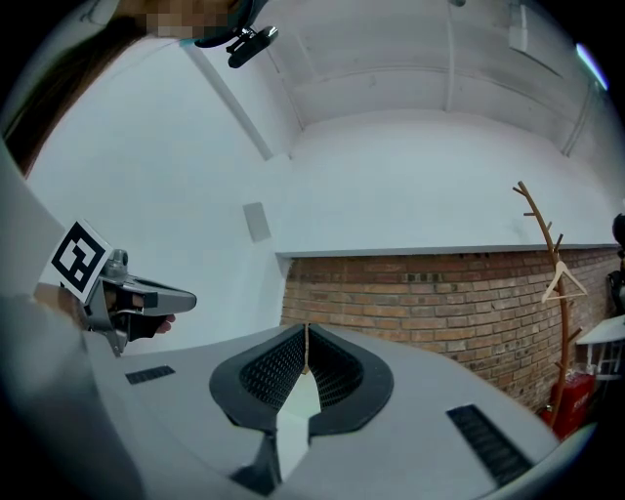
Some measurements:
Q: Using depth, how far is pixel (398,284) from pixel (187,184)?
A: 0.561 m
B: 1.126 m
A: B
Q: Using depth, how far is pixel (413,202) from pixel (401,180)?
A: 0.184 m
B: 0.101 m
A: A
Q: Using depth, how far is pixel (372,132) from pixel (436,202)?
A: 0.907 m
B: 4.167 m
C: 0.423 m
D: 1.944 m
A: A
